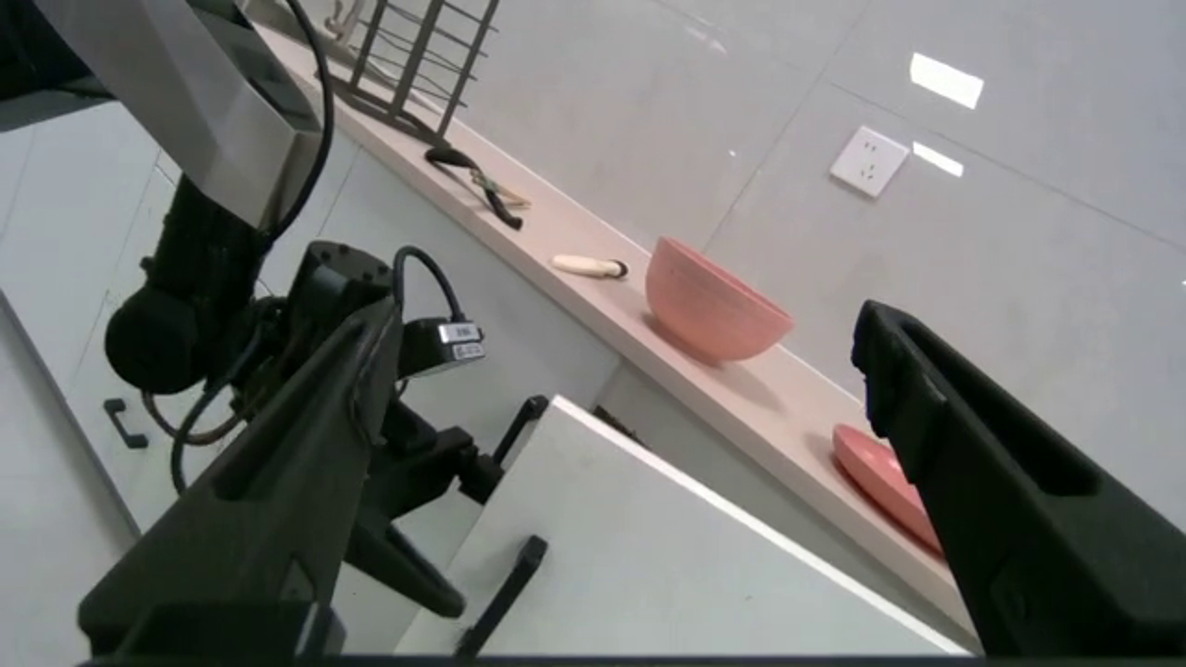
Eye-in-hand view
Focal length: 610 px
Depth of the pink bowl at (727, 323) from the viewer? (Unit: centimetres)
48.6 centimetres
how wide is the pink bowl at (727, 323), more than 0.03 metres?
Yes
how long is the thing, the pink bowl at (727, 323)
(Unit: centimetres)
12.4 centimetres
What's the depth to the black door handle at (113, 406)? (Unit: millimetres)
896 millimetres
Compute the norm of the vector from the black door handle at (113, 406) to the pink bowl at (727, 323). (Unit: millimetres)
918 millimetres
